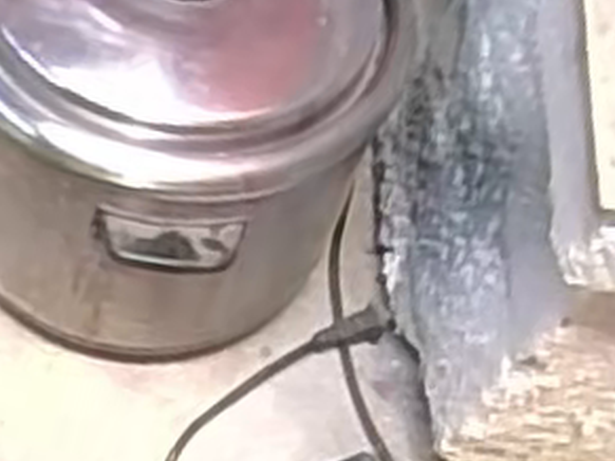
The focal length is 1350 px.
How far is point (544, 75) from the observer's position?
0.65 m

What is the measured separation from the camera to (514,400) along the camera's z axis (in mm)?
691

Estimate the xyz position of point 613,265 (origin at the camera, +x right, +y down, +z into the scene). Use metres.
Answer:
(0.117, 0.014, 0.550)

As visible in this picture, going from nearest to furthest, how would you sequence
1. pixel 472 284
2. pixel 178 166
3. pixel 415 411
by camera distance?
1. pixel 178 166
2. pixel 472 284
3. pixel 415 411

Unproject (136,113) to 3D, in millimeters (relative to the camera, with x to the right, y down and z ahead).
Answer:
(-83, -57, 652)

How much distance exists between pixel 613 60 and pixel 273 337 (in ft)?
1.11

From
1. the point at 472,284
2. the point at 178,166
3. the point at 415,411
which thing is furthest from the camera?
the point at 415,411

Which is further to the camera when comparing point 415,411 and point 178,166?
point 415,411

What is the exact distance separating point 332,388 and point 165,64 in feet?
0.85

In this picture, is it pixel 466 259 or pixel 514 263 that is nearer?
pixel 514 263

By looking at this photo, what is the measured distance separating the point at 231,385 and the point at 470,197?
0.18 metres

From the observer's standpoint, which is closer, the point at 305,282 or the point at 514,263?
the point at 514,263

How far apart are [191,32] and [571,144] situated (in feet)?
0.65

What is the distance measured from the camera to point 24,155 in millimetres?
655

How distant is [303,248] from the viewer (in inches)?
32.05

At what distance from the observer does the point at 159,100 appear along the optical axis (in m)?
0.66

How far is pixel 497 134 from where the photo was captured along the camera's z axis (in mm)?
726

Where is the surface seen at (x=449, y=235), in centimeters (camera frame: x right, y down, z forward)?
(7.9, 0.3, 79.4)

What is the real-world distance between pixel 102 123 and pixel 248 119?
0.234ft

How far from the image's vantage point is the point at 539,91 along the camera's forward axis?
660 mm

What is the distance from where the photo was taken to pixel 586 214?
53.9 cm

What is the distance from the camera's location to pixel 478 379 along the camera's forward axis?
704 millimetres

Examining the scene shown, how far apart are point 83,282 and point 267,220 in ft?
0.34
